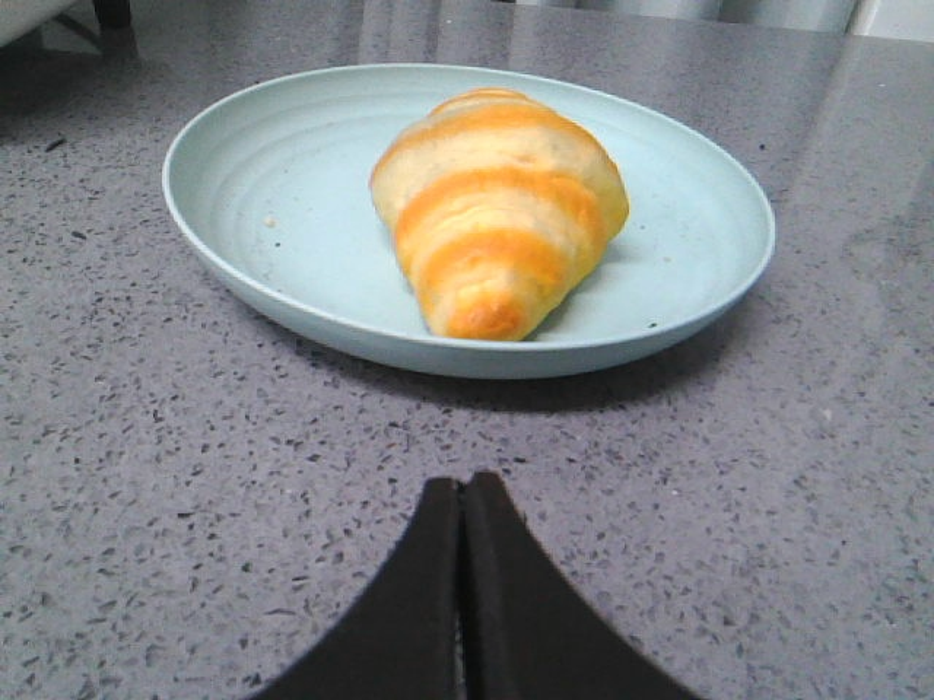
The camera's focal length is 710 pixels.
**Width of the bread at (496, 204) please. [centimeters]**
7.5 cm

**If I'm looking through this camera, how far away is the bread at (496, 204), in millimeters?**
205 mm

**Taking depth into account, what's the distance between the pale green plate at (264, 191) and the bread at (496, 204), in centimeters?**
10.6 cm

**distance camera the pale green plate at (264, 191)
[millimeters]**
267 mm

